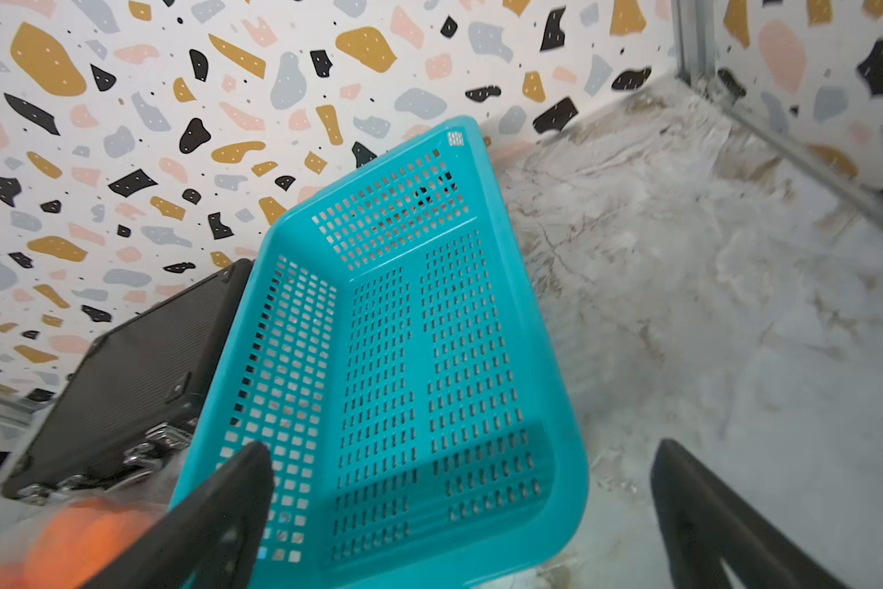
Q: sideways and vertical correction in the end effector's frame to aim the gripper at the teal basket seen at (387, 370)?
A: left: 2.9 inches; down: 7.0 inches
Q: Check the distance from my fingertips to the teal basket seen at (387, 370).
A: 11.3 inches
